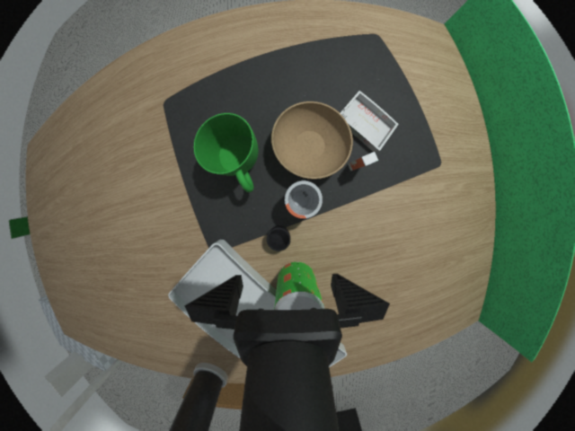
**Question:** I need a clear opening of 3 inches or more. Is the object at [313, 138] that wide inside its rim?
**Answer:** yes

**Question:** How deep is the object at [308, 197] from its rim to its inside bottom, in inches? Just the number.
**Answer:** 2

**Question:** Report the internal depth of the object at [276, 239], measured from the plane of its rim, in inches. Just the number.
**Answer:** 1

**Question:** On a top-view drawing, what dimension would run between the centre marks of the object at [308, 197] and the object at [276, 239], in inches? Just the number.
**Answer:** 3

